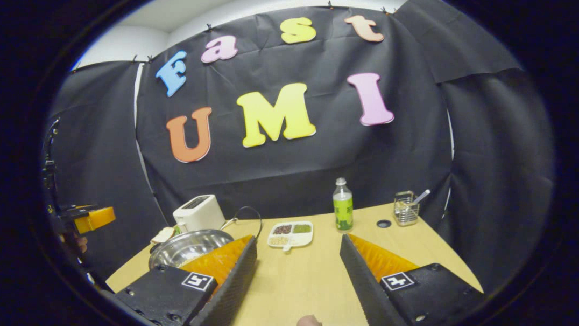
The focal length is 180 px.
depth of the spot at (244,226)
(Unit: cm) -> About 67.6 centimetres.
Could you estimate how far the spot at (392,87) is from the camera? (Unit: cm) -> About 67.3 centimetres.
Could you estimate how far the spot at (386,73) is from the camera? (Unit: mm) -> About 664 millimetres.
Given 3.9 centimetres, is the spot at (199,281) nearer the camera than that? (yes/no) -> No.
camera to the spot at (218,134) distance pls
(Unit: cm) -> About 81.9 centimetres.
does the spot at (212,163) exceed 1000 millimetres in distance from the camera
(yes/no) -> No.
